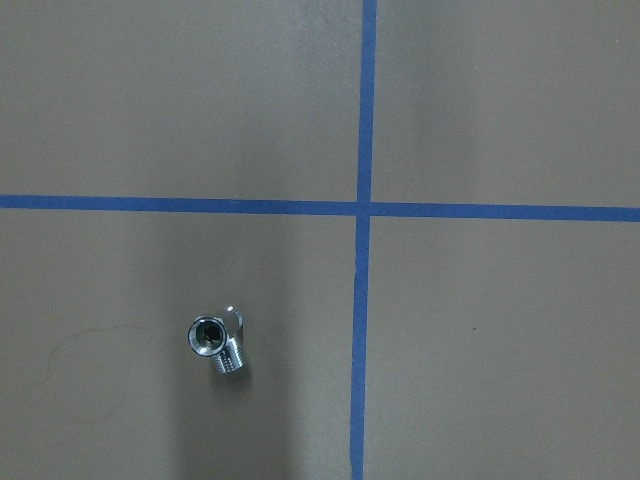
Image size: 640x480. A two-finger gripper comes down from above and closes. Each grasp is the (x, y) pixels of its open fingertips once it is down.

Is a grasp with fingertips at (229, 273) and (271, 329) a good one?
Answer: No

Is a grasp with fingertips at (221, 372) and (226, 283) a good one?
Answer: Yes

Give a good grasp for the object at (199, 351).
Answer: [[196, 299], [241, 354]]

